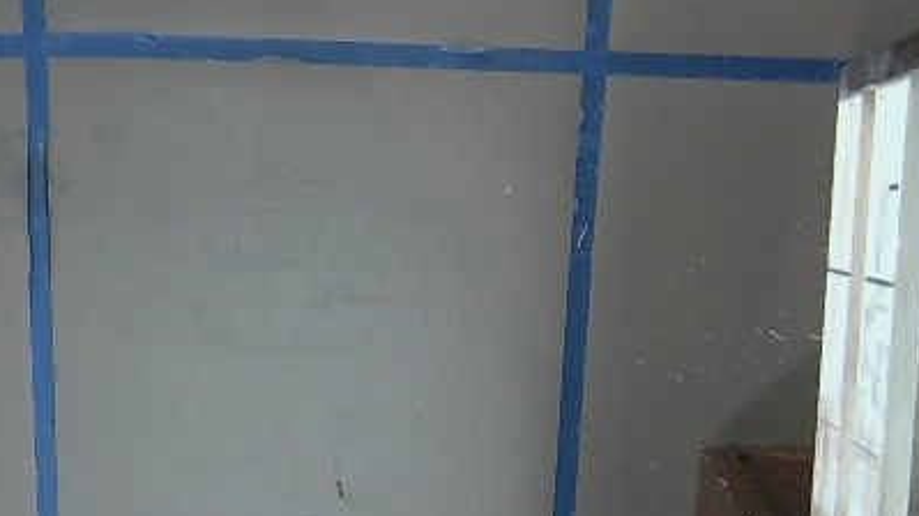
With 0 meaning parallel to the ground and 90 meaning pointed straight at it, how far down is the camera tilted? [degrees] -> 83 degrees
